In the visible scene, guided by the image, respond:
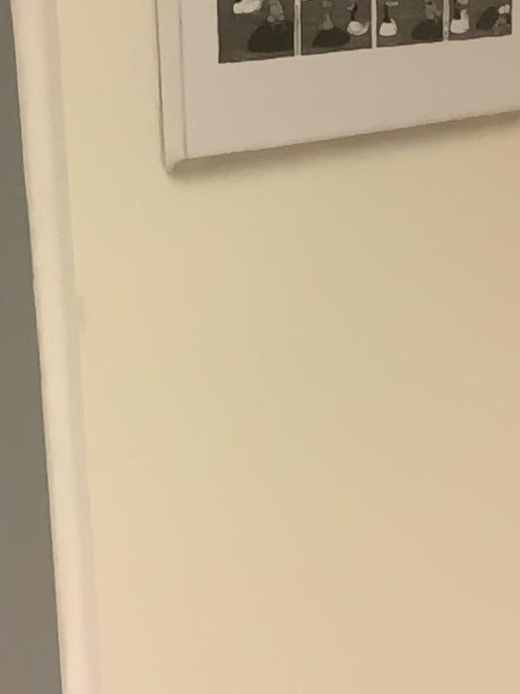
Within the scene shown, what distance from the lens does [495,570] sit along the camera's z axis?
0.80m

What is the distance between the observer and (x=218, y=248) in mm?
646

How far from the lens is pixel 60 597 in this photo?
666 mm

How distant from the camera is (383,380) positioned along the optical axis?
722mm

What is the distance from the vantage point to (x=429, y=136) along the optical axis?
699mm

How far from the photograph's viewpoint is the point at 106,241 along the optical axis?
0.61 metres

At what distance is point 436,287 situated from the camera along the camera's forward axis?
0.72 metres

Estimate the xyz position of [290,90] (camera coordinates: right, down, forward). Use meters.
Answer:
(0.01, -0.12, 0.64)

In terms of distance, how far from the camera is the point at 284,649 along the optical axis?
0.73m

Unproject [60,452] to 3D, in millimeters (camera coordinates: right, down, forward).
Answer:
(-91, 48, 646)

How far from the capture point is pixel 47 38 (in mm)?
580

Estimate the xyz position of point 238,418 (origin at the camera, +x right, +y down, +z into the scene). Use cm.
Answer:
(-1, 3, 68)
